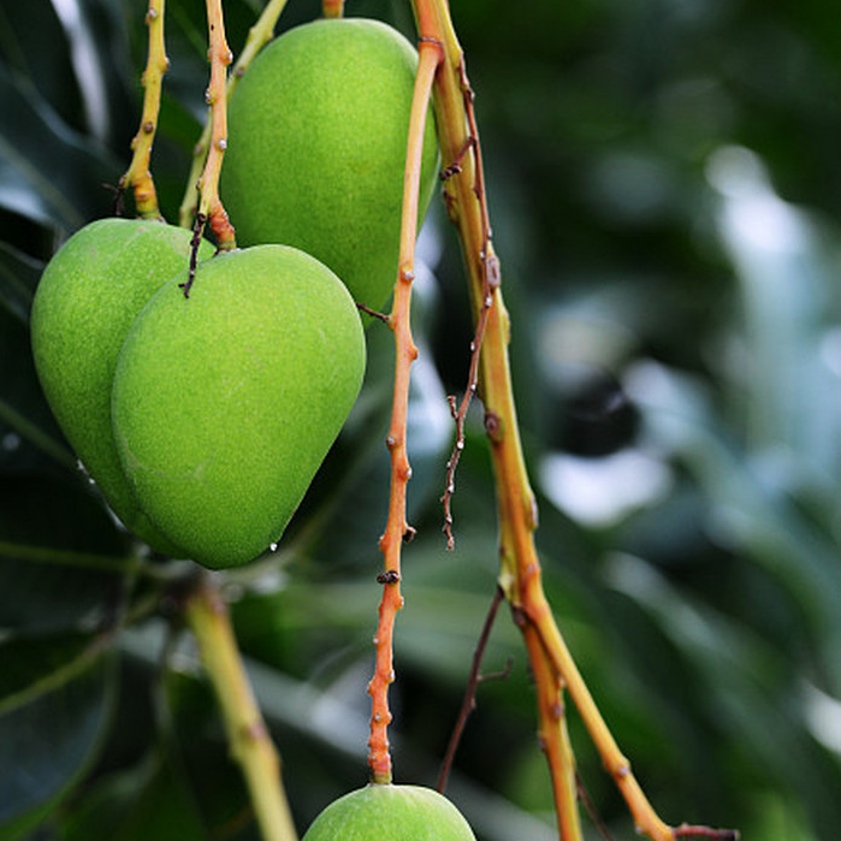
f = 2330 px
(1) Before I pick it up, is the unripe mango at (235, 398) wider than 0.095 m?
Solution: no
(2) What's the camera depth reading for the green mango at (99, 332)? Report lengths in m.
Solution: That's 0.664 m.
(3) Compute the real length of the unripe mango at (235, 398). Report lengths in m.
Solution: About 0.088 m, I think.
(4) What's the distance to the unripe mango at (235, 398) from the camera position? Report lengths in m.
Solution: Estimated at 0.631 m.
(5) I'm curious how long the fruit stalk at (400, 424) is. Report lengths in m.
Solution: Looks like 0.208 m.
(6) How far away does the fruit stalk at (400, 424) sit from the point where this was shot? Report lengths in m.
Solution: Close to 0.642 m.
